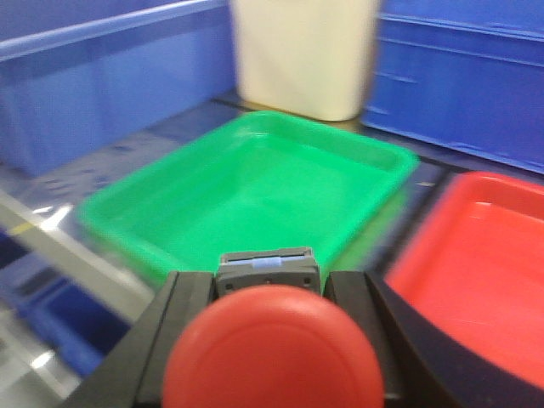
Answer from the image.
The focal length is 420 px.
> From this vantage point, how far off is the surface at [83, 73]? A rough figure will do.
55 centimeters
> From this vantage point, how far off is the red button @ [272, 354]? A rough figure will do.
7 centimeters
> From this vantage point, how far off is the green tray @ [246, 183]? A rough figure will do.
52 centimeters
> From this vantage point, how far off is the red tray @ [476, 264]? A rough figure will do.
40 centimeters
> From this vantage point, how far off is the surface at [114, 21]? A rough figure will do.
55 centimeters
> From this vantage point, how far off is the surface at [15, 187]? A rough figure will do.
52 centimeters
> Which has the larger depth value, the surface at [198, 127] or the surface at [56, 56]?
the surface at [198, 127]
